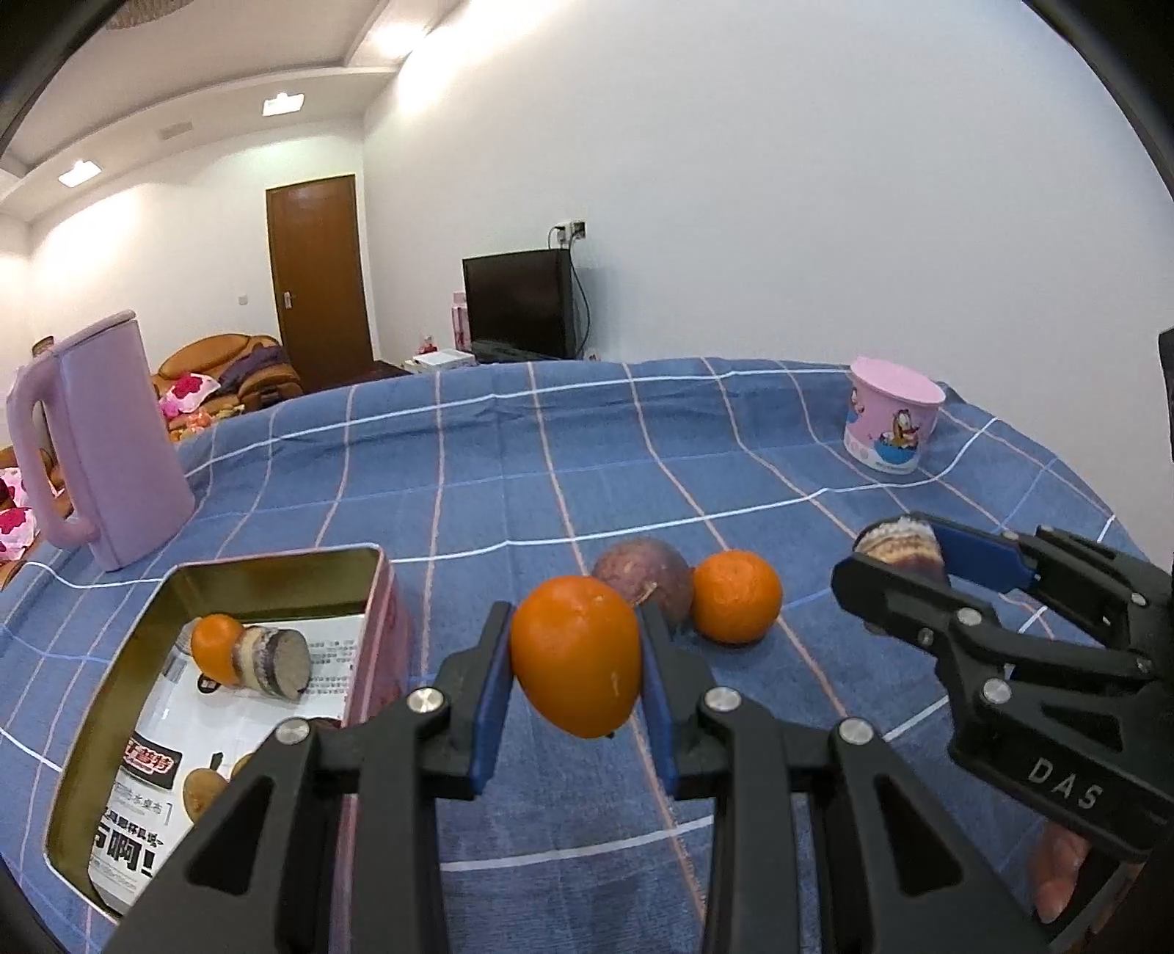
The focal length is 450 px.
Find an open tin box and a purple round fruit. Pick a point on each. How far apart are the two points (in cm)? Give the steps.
Open tin box: pixel (279, 573), depth ≈ 19.7 cm
Purple round fruit: pixel (638, 579), depth ≈ 18.0 cm
Offset in the image plane ≈ 18.1 cm
Depth offset = 19.7 − 18.0 = 1.7 cm
Total distance = √(offset in the image plane² + depth offset²) = √(18.1² + 1.7²) = 18.2 cm
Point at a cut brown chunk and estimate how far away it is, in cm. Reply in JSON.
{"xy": [274, 657], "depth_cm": 15.3}
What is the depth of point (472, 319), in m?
2.01
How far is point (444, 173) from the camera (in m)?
2.05
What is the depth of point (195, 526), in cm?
30.0
